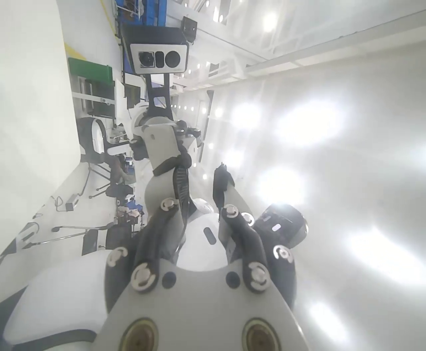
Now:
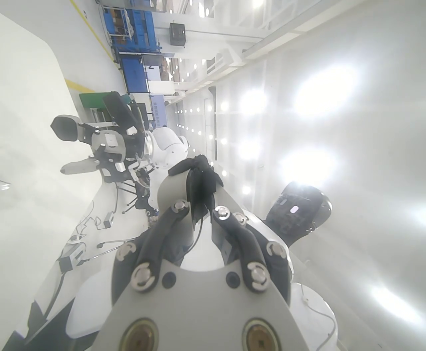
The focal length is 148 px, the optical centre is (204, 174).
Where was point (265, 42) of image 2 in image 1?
[269, 64]
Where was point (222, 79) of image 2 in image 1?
[222, 86]
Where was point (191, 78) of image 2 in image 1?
[192, 76]
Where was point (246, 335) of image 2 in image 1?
on the gripper
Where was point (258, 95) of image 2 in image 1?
[252, 110]
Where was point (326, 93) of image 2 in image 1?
[311, 125]
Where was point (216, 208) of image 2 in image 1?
moved
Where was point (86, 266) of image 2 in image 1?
[34, 250]
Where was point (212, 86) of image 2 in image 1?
[211, 90]
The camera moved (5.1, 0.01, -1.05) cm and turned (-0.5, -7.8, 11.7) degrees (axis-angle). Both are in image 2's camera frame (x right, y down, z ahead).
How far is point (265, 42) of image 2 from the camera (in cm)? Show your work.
Match in image 1: (269, 64)
Lens distortion: small
Corrected for the turn = (269, 64) rotated by (0.5, 7.8, -11.7) degrees = (269, 41)
Disparity in x = 269 - 265 = 4 px, too small to triangulate
Depth: about 265.0 cm
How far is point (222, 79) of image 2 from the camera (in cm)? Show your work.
Match in image 1: (222, 86)
Lens distortion: small
Corrected for the turn = (222, 86) rotated by (0.5, 7.8, -11.7) degrees = (224, 79)
Disparity in x = 224 - 222 = 2 px, too small to triangulate
Depth: about 460.6 cm
